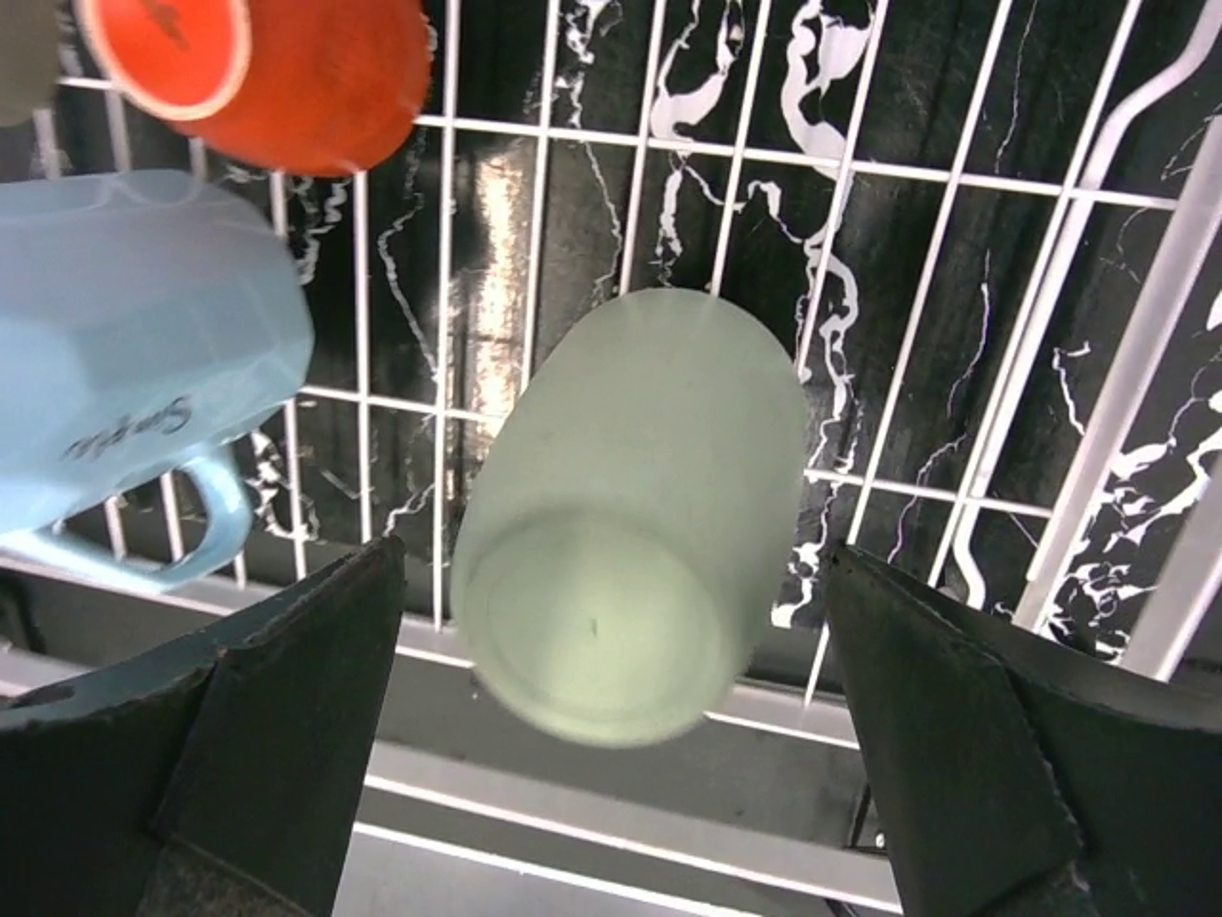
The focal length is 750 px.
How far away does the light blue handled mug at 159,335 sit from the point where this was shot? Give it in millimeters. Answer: 174 mm.
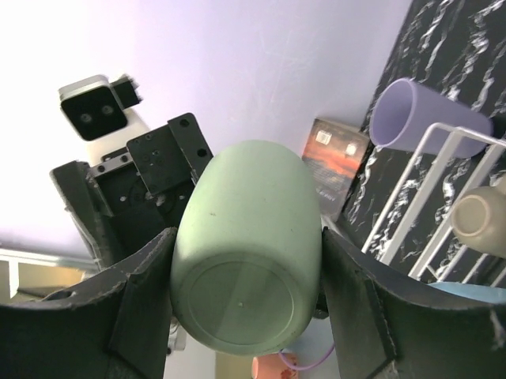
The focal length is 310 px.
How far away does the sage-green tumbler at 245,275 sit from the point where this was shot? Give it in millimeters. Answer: 107 mm.
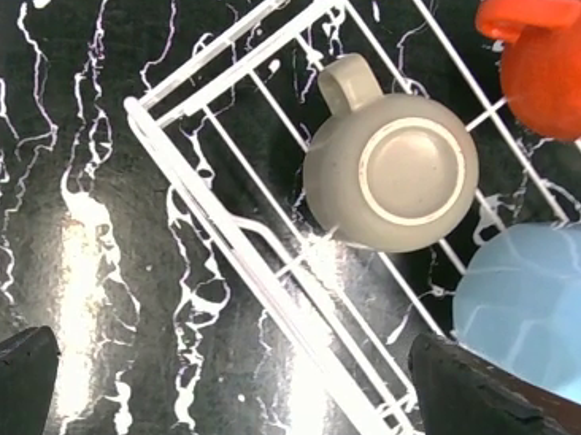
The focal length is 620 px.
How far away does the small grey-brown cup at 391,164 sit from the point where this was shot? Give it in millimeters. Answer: 227 mm.
